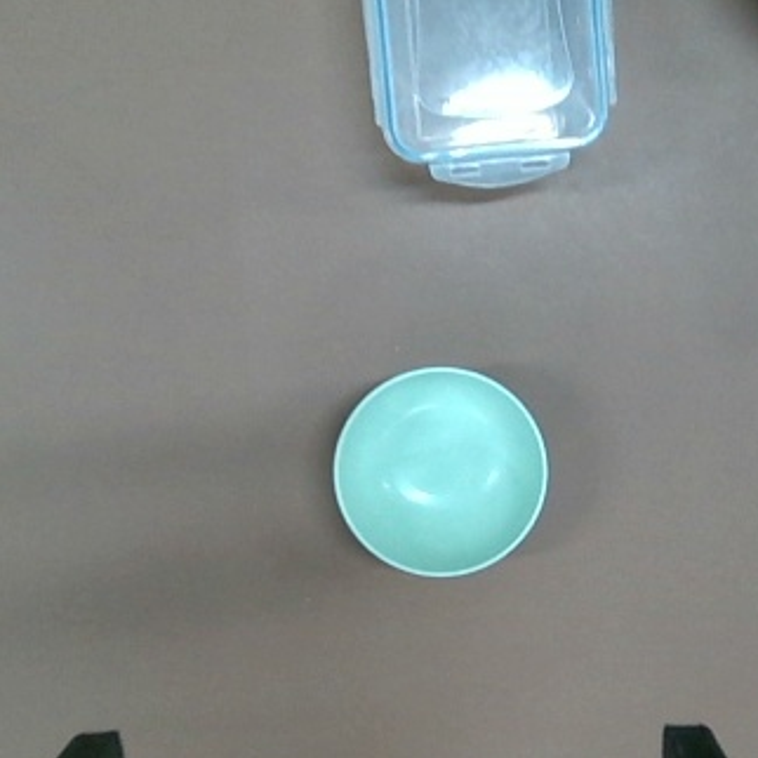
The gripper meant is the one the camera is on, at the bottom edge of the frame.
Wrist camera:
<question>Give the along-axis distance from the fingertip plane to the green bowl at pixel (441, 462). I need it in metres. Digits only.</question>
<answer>0.444</answer>
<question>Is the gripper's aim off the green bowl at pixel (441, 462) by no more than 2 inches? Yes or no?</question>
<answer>yes</answer>
